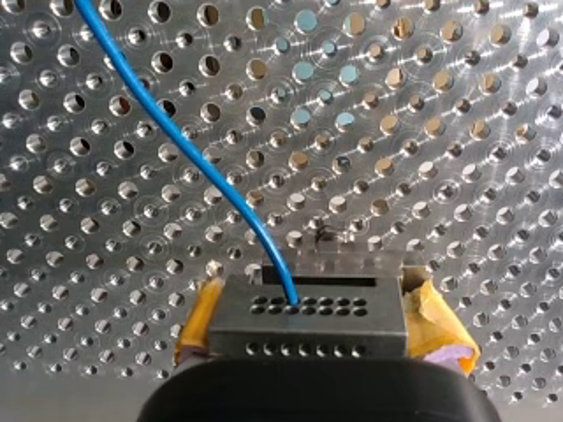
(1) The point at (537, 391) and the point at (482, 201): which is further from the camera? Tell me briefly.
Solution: My answer is the point at (537, 391).
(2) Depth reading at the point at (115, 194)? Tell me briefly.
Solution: Its depth is about 259 millimeters.
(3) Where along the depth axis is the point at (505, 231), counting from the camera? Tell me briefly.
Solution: About 252 millimeters.
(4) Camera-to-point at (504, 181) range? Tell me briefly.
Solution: Depth: 242 millimeters.
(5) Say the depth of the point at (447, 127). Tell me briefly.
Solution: The camera is 234 millimeters from the point at (447, 127).
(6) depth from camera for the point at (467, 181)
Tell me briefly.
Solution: That's 243 millimeters.
